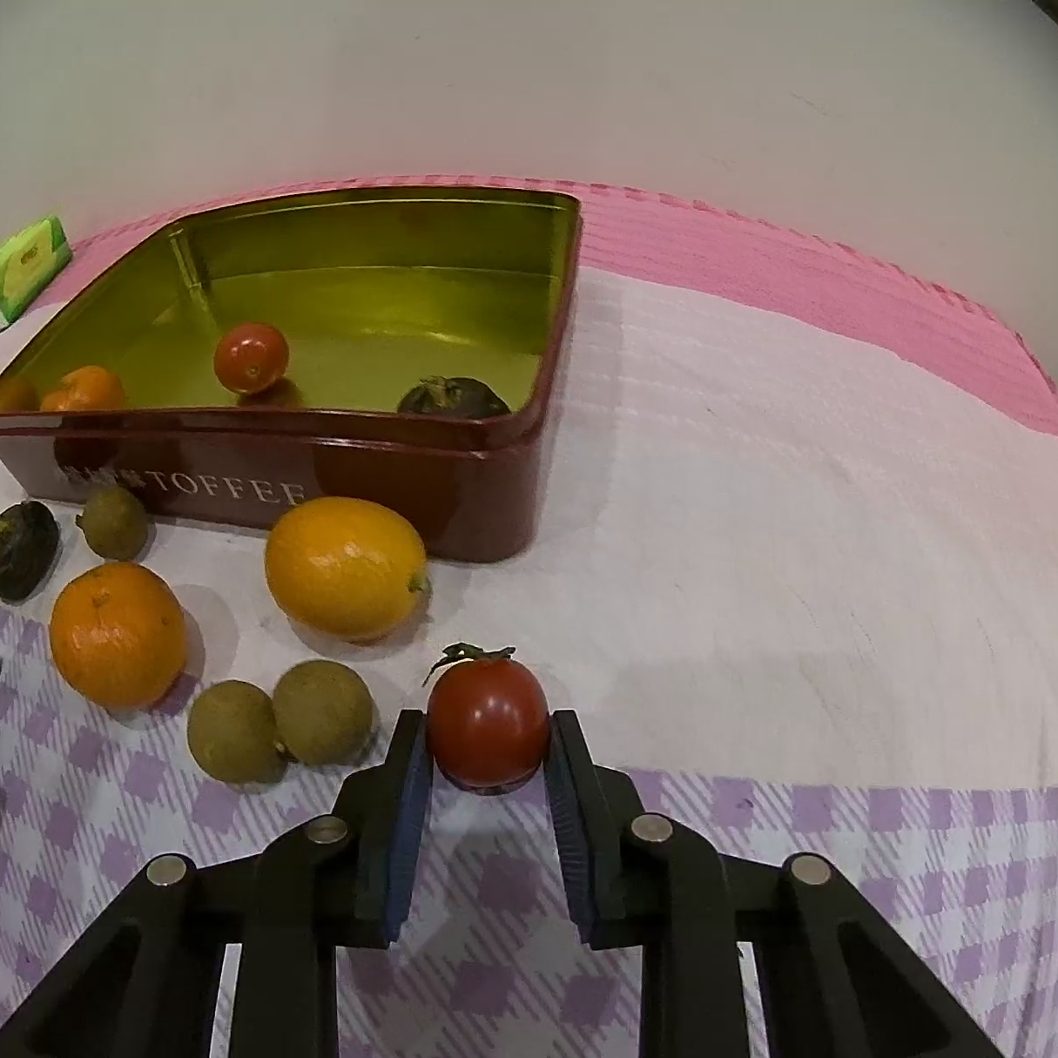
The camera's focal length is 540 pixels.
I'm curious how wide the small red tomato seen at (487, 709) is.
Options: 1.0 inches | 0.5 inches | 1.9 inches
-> 1.0 inches
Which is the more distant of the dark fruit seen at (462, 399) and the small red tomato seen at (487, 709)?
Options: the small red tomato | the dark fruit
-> the dark fruit
